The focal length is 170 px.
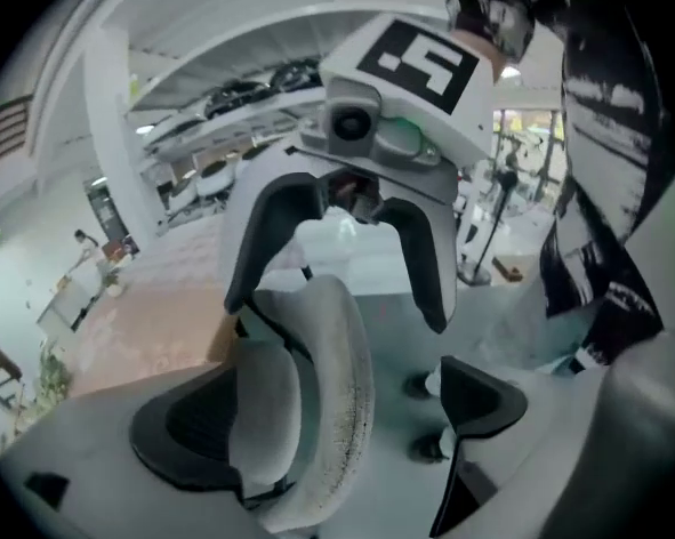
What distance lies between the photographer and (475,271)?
1.630m

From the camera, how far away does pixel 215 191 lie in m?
0.820

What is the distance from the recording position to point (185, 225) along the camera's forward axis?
62.6 cm

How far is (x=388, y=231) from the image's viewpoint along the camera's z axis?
1205mm

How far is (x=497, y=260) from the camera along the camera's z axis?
167.3cm
